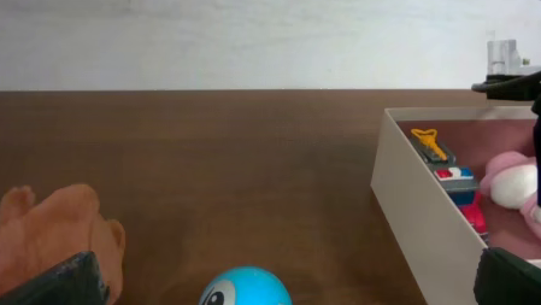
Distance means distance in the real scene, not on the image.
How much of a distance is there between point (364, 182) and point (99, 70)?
16.45 inches

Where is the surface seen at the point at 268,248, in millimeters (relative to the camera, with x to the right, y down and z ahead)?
(-1, 81, 338)

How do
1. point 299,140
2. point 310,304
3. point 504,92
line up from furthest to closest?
point 299,140 → point 504,92 → point 310,304

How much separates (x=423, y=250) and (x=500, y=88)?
0.15 m

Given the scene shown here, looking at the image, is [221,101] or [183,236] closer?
[183,236]

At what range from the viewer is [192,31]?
0.56m

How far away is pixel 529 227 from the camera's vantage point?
35.9 cm

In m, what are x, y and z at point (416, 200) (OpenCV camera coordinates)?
(0.115, 0.038, 0.303)

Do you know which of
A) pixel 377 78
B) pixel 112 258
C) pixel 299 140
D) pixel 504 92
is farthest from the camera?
pixel 377 78

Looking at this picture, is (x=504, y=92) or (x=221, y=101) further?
(x=221, y=101)

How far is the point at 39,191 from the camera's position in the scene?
1.302 ft

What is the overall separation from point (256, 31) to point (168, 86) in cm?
15.8

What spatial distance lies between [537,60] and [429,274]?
1.777ft

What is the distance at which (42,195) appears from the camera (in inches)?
15.44

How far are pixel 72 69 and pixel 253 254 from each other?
0.42 meters

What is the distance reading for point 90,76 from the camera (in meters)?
0.59

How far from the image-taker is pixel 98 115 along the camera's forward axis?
0.53 metres

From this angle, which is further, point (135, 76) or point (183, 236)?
point (135, 76)

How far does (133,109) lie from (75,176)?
0.513 feet

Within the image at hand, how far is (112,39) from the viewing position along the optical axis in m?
0.56

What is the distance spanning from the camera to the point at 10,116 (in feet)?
1.72

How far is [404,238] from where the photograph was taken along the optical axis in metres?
0.33

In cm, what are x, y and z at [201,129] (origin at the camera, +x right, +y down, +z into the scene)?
(-8.7, -3.0, 50.6)
